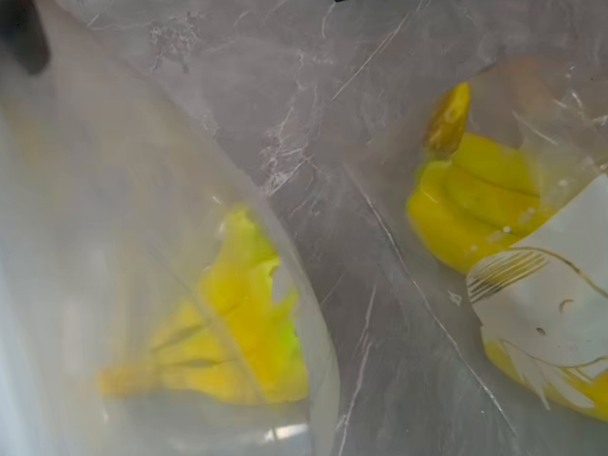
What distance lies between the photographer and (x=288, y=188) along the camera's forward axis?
394 millimetres

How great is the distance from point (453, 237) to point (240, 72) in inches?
9.21

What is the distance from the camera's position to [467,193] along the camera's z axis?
1.109 ft

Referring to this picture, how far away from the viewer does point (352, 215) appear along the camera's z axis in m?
0.390

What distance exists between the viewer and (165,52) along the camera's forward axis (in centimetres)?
44.0

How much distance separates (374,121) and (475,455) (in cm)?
25.3

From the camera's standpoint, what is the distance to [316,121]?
1.389 ft

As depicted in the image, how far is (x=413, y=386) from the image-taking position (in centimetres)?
34.3

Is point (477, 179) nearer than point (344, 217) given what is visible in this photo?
Yes

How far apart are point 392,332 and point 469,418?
0.070 metres

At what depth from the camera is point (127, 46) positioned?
17.33 inches

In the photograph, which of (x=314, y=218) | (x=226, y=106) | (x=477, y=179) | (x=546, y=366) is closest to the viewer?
(x=546, y=366)

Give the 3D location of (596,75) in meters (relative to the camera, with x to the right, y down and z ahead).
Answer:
(0.239, -0.119, 0.468)

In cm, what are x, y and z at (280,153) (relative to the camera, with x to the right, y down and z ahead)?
(-2.3, -5.9, 40.7)

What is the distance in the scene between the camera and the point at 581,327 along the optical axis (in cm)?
25.9

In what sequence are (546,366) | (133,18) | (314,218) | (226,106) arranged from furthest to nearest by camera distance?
(133,18), (226,106), (314,218), (546,366)

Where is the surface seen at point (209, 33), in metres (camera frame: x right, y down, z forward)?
(-0.096, -0.178, 0.454)

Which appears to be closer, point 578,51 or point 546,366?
point 546,366

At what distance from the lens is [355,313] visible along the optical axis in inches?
14.10

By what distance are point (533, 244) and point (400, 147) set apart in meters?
0.167

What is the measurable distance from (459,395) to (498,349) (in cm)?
4.8

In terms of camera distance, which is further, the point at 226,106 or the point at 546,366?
the point at 226,106

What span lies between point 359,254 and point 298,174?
82mm
